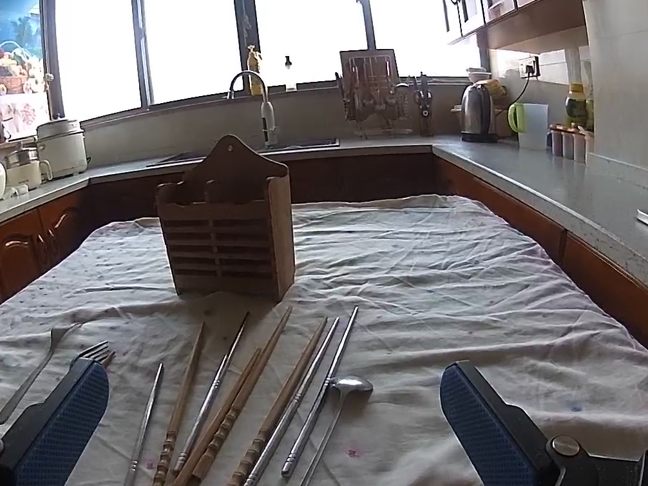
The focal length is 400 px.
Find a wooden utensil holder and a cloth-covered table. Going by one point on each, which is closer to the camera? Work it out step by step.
Wooden utensil holder: at (227, 243), depth ≈ 44.6 cm
Cloth-covered table: at (491, 294), depth ≈ 38.7 cm
Compare the depths: 38.7 < 44.6
Closer to the camera: cloth-covered table
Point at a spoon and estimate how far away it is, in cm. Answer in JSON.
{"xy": [310, 475], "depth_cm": 21.4}
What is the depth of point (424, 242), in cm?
56.4
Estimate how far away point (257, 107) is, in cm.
194.3
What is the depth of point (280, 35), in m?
1.960
